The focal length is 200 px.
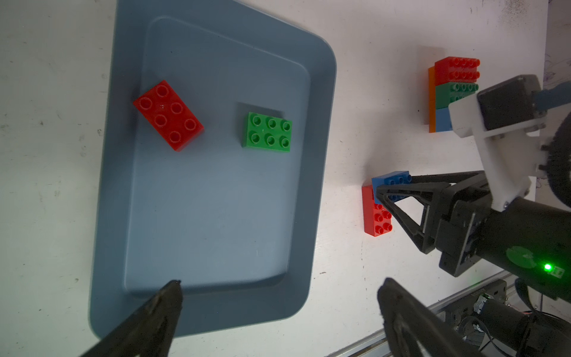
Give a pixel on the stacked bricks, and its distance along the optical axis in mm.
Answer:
(448, 95), 286 mm

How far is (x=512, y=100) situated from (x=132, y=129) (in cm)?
30.3

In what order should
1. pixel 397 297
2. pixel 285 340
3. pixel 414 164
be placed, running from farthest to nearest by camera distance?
1. pixel 414 164
2. pixel 285 340
3. pixel 397 297

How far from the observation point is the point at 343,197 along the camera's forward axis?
273mm

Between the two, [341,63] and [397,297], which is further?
[341,63]

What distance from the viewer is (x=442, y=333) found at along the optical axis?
63 mm

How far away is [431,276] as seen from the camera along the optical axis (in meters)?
0.36

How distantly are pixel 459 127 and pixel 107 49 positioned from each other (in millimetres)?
314

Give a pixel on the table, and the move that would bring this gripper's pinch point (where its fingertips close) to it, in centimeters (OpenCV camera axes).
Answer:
[371, 92], offset (12.3, -15.8, 18.2)

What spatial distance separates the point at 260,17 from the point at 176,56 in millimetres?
85

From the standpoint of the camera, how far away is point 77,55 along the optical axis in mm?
163

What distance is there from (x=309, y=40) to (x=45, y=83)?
0.23 m

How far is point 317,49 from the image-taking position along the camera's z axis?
21.0 cm

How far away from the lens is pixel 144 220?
188 mm

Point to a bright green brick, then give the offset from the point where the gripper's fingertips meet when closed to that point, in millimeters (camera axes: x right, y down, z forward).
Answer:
[268, 133], offset (-14, -91, 110)

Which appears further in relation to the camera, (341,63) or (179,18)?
(341,63)

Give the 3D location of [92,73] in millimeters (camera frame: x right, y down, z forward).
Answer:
(-159, -80, 167)

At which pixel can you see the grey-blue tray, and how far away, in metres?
(216, 216), 0.212 metres

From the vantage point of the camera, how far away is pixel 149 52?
18.1 centimetres

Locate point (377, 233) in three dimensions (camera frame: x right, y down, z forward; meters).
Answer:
(0.131, 0.075, 0.277)

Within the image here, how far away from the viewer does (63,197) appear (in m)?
0.17

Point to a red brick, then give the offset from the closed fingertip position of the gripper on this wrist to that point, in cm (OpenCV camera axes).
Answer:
(168, 115), offset (-9.7, -9.9, 7.6)
